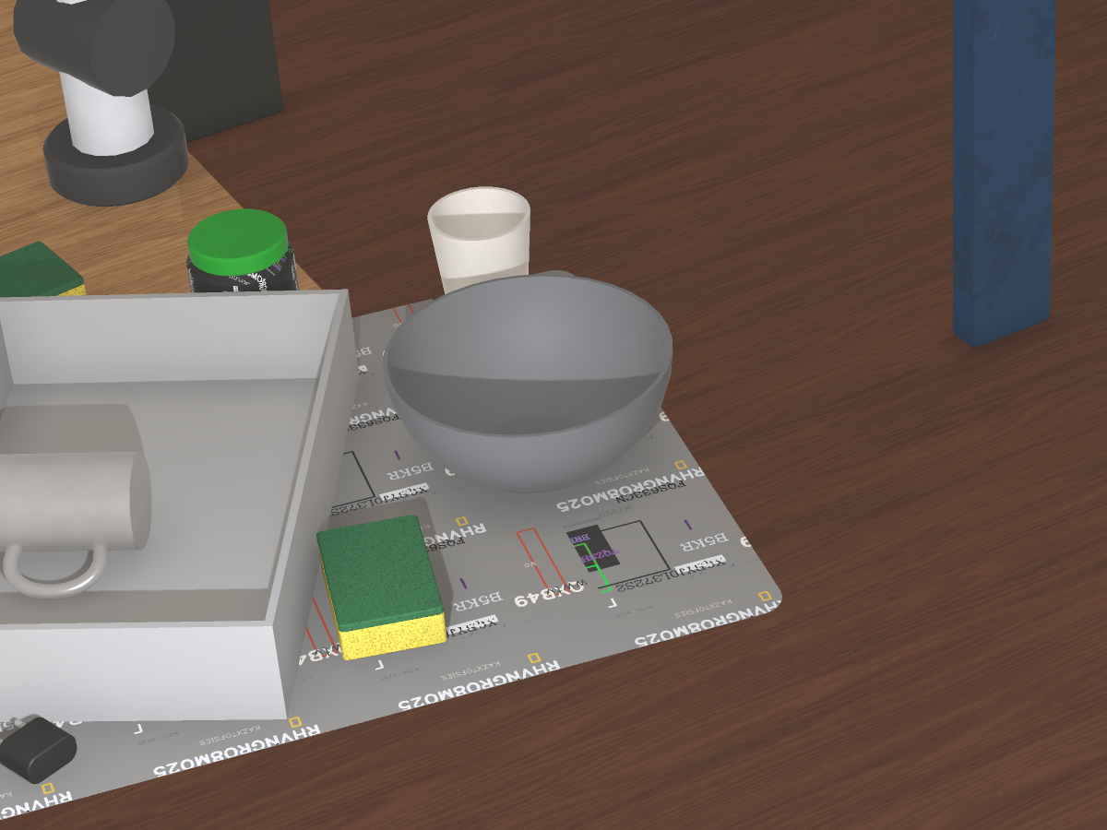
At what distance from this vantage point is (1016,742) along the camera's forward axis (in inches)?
124.94

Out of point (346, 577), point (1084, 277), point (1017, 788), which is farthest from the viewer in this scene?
point (1084, 277)

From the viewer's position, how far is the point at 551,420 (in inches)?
87.69

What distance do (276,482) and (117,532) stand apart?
139 millimetres

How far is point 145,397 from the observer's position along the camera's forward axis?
2.290m

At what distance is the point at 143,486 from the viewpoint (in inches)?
83.88

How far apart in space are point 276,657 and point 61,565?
0.240 m

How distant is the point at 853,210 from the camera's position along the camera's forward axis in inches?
158.36

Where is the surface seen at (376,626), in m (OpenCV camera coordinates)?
(-0.113, 0.135, 2.020)

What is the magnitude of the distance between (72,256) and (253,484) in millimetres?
361

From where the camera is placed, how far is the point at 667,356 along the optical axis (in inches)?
84.17

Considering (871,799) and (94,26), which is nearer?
(94,26)

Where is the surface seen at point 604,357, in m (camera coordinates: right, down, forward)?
(0.036, -0.041, 2.231)

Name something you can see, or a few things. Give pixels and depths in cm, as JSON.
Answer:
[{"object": "charger", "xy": [37, 750], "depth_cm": 194.9}, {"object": "bowl", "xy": [529, 379], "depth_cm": 224.6}]

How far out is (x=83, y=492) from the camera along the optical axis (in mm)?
2093

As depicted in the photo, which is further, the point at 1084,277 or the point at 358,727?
the point at 1084,277

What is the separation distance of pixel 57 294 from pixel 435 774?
3.242 ft

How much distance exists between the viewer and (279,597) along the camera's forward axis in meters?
1.972
